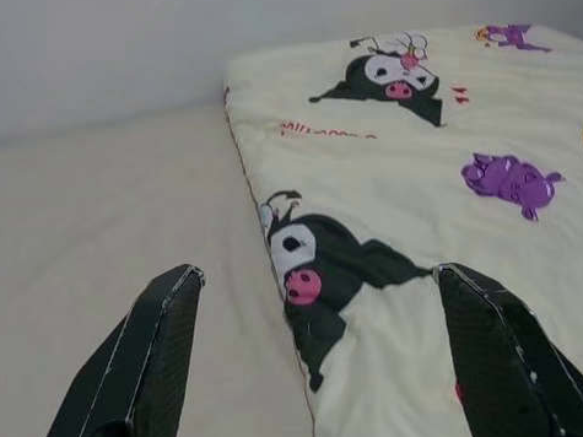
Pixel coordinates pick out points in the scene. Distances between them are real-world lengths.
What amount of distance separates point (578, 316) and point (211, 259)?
0.405 metres

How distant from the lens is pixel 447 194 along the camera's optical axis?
62.2 centimetres

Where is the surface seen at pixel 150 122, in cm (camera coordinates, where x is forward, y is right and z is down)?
(89.8, -25.6, -17.5)

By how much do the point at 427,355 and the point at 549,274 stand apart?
0.174 metres

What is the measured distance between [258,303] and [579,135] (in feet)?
1.625

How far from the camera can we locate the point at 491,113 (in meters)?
0.750

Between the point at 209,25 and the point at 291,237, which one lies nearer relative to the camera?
the point at 291,237

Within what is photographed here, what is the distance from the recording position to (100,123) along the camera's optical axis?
90.4 cm

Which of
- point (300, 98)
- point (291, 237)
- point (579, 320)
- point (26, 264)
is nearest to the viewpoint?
point (579, 320)

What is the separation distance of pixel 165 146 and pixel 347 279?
1.494 ft

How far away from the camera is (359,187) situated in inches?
25.12

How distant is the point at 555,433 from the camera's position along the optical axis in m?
0.069

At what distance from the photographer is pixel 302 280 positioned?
53.6 cm

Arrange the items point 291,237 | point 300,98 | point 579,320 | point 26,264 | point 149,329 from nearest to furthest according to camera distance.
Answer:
point 149,329, point 579,320, point 291,237, point 26,264, point 300,98

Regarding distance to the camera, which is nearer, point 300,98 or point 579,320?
point 579,320

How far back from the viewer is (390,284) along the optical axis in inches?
20.25

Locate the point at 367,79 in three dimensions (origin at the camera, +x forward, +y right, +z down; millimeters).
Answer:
(844, 129, -238)

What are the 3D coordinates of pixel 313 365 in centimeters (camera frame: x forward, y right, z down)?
(47.3, 2.0, 13.6)

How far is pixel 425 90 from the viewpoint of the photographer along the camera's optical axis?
814 millimetres

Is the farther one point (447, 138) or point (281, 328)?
point (447, 138)

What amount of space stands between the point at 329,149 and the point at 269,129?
4.31 inches

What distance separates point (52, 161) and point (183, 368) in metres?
0.832

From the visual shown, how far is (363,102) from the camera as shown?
805 mm
